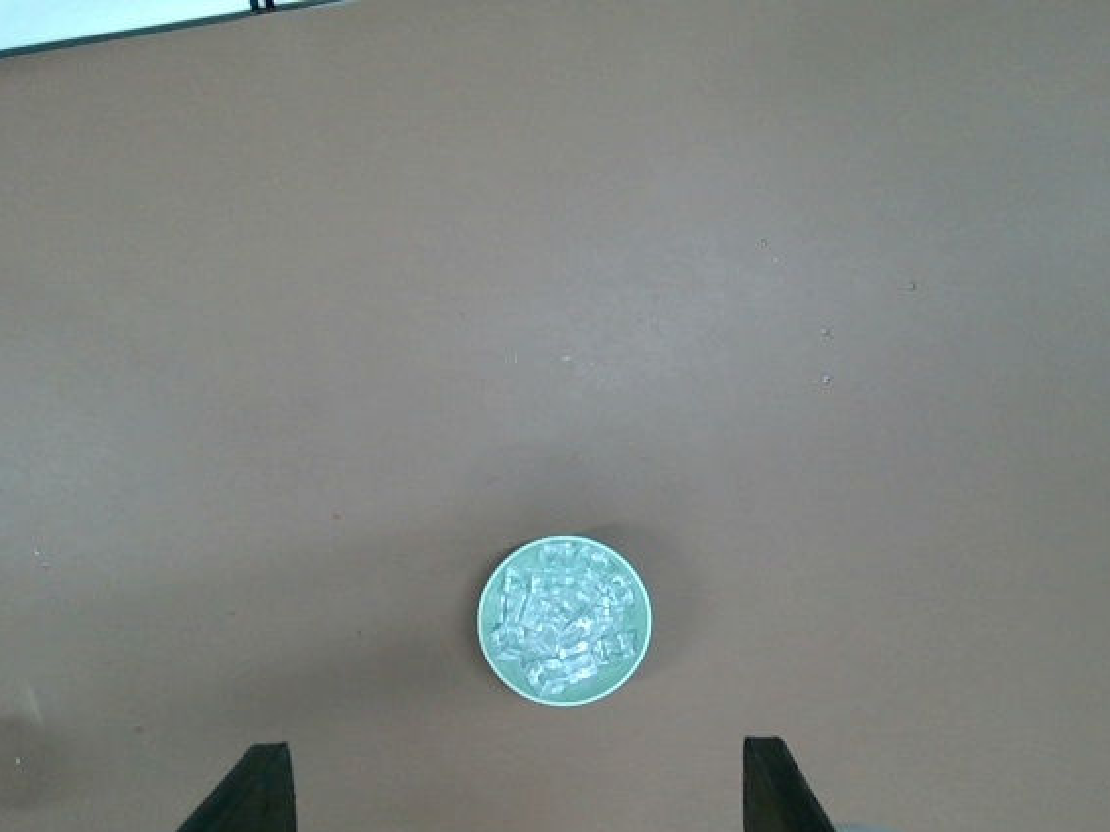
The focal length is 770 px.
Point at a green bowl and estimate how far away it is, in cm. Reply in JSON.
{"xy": [616, 675], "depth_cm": 59.7}
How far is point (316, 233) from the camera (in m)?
0.61
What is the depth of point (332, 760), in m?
0.65
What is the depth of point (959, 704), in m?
0.65
